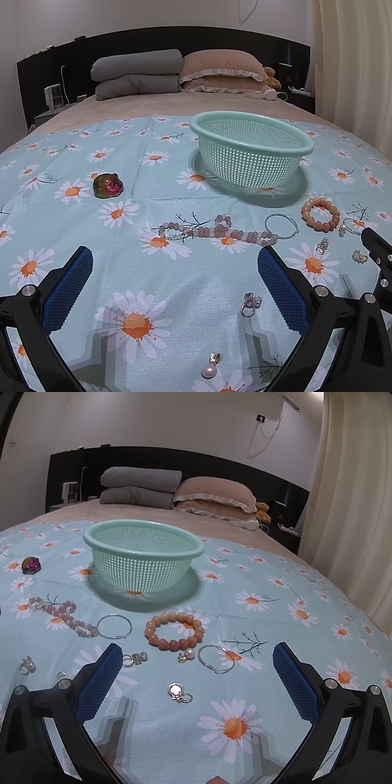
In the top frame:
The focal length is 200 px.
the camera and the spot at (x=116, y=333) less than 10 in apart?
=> Yes.
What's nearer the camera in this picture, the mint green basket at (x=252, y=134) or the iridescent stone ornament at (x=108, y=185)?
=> iridescent stone ornament
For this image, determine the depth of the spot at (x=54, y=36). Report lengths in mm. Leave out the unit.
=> 1120
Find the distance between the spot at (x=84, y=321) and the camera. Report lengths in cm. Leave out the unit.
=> 12.6
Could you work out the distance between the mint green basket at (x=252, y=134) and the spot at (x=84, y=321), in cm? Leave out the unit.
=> 41.6
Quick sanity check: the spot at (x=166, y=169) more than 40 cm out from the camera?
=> No.
